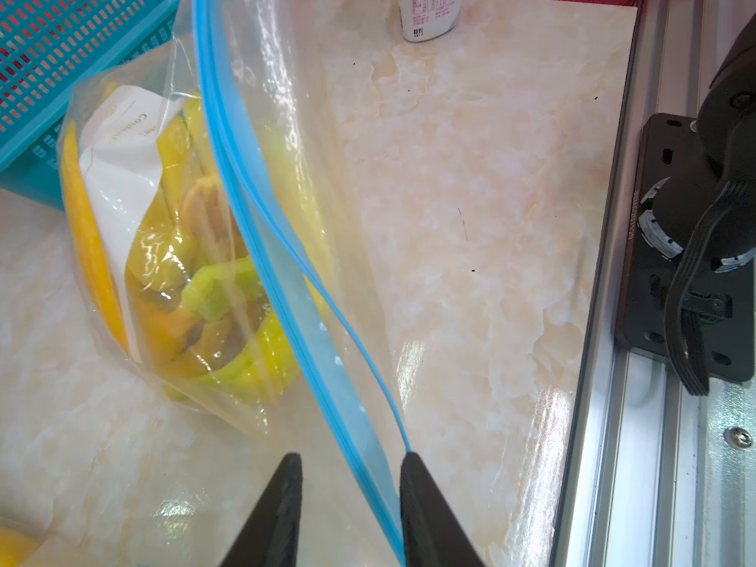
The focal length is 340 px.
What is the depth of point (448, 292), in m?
0.260
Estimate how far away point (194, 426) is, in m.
0.246
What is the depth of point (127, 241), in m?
0.163
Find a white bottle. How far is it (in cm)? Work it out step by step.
Position in the image: (438, 3)
Edge pixels: (400, 9), (460, 9)
Size in pixels = 460 − 400 = 60 px
Physical size ≈ 6.4 cm
Distance = focal length × physical size ÷ size in pixels = 340 × 6.4 ÷ 60 = 36.3 cm
